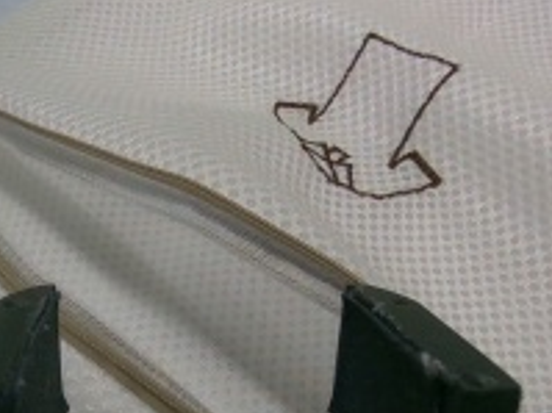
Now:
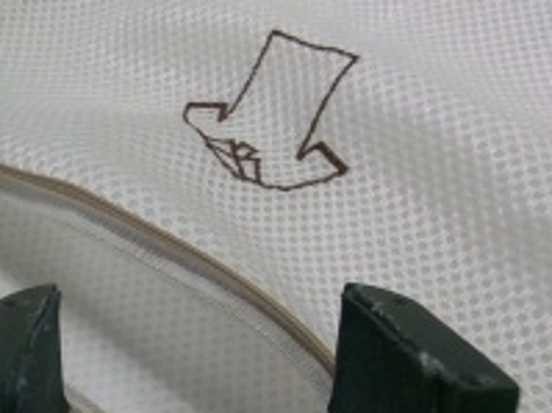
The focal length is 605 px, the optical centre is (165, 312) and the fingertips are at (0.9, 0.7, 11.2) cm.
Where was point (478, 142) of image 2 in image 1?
out of view
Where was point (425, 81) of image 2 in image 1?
[528, 96]
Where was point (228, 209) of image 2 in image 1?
[324, 213]
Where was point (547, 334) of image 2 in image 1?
out of view
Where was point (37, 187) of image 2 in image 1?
[132, 173]
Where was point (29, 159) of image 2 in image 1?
[124, 146]
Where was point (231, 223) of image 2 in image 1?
[327, 226]
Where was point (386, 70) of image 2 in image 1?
[488, 82]
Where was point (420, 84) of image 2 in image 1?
[522, 99]
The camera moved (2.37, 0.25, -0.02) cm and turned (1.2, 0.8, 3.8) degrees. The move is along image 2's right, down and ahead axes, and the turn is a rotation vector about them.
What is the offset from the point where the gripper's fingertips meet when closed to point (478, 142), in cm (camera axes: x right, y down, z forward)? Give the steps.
Match in image 1: out of view, so can't triangulate
Estimated depth ≈ 18.0 cm
Right of the camera = (x - centre x) × depth / focal length = (478 - 165) × 18.0 / 605 = 9.3 cm
Down from the camera = (y - centre y) × depth / focal length = (142 - 312) × 18.0 / 605 = -5.1 cm
Offset = (right, down, depth) - fingertips = (9.3, -5.1, 18.0) - (0.9, 0.7, 11.2) = (8.4, -5.8, 6.8) cm
Is that point where the fingertips would close? no
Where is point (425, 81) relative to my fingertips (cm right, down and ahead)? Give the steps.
Match in image 1: (528, 96)
Lens distortion: small
Without the rotation = (528, 96) rotated by (-1.2, -0.8, -3.8) degrees = (500, 89)
Shift in x = 500 - 425 = 75 px
Pixels from centre = 500 - 165 = 335 px
Depth = (focal length × move right - pixels from centre × move ahead) / shift = (605 × 2.37 - 335 × (-0.02)) / 75 = (1433.85 - (-6.7)) / 75 = 1440.55 / 75 = 19.2 cm
Right of the camera = (x - centre x) × depth / focal length = (425 - 165) × 19.2 / 605 = 8.3 cm
Down from the camera = (y - centre y) × depth / focal length = (81 - 312) × 19.2 / 605 = -7.3 cm
Offset = (right, down, depth) - fingertips = (8.3, -7.3, 19.2) - (0.9, 0.7, 11.2) = (7.4, -8.0, 8.0) cm
Is that point where the fingertips would close? no
